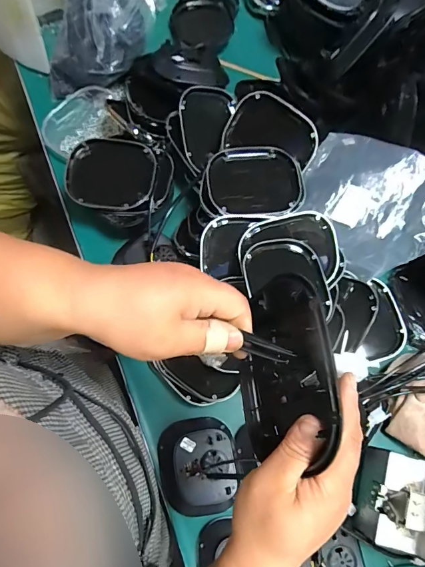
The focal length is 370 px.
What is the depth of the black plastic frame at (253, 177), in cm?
56.9
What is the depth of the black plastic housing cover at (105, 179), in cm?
59.6
